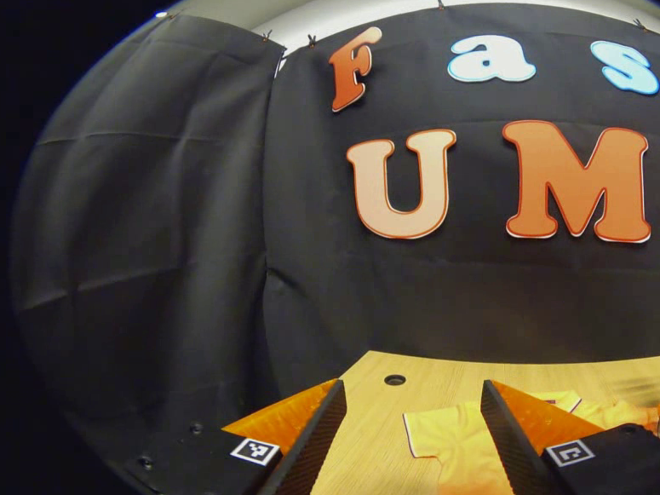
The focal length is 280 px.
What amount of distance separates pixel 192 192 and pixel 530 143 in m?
0.933

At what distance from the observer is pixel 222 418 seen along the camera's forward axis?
0.640 meters

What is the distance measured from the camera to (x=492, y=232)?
583 millimetres

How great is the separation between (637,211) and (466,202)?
1.545 ft

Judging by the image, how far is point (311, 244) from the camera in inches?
34.04

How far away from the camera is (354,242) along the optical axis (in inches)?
32.75

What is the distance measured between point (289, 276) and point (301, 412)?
776mm

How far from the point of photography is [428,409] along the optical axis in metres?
0.474

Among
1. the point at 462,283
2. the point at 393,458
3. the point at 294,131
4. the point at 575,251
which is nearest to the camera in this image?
the point at 393,458

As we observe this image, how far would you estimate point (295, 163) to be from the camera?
90.3 cm

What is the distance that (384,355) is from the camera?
78.7 centimetres

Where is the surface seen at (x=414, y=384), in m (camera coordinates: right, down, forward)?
(0.193, 0.399, 0.590)

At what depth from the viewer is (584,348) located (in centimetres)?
43.1

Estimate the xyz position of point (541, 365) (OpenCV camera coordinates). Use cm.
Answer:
(56.5, 38.2, 52.1)

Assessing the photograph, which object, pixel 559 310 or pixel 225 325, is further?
pixel 225 325

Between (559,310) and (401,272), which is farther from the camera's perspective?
(401,272)

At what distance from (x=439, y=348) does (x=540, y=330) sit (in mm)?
303

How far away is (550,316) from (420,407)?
42.7 centimetres

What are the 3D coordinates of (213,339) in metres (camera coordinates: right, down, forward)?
(-0.360, 0.284, 0.709)

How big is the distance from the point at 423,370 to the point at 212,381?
0.627 m

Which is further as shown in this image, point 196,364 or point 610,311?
point 196,364

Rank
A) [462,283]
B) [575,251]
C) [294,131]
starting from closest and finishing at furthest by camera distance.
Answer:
[575,251], [462,283], [294,131]

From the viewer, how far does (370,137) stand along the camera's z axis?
77.8 centimetres
